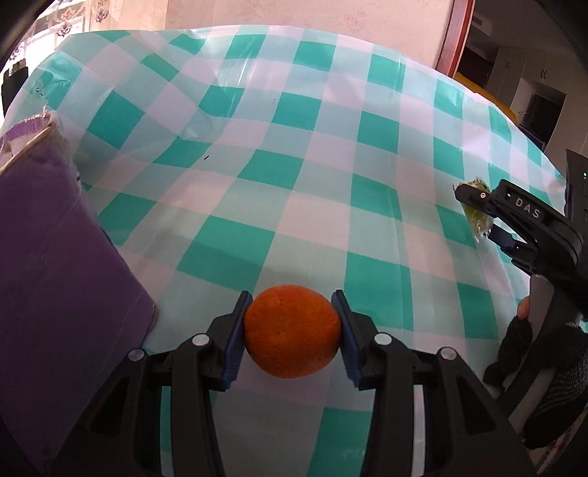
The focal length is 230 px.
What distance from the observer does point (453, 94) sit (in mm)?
242

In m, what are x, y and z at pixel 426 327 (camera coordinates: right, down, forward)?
(0.098, 0.064, 0.138)

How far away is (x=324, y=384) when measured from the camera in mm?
109

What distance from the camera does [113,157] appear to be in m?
0.20

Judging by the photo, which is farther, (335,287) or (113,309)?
(335,287)

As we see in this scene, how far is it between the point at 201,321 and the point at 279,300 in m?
0.06

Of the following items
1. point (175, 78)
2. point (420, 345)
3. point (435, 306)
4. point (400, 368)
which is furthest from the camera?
point (175, 78)

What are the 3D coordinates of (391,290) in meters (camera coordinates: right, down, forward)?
(0.074, 0.037, 0.156)

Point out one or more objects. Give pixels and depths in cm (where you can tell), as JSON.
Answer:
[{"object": "teal-and-white checked tablecloth", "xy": [294, 154], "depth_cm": 25.2}, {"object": "plastic-wrapped green fruit", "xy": [477, 217], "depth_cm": 16.4}, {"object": "purple box", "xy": [55, 286]}]

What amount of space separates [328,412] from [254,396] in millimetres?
42

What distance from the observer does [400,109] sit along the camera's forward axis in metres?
0.27

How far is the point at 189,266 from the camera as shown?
14.5cm

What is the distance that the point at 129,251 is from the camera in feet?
0.47

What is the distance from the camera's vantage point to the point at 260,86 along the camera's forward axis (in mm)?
272

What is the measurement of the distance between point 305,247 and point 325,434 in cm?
13.1

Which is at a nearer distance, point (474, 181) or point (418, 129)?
point (474, 181)

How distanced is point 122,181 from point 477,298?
1.274ft

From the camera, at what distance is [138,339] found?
0.321ft
